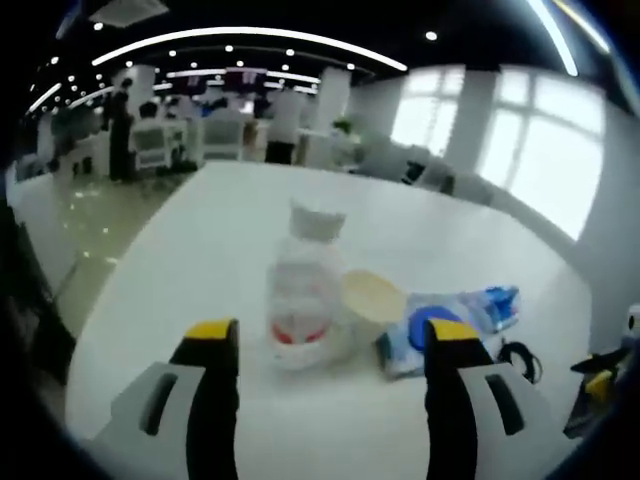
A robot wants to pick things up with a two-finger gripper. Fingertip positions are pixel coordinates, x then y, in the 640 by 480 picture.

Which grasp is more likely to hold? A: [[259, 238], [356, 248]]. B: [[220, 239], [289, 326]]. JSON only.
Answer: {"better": "A", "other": "misses"}

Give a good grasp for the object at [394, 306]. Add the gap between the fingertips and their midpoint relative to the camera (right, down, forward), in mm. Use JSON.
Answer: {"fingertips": [[264, 229], [361, 255]], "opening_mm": 66, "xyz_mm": [-11, 5, 138]}

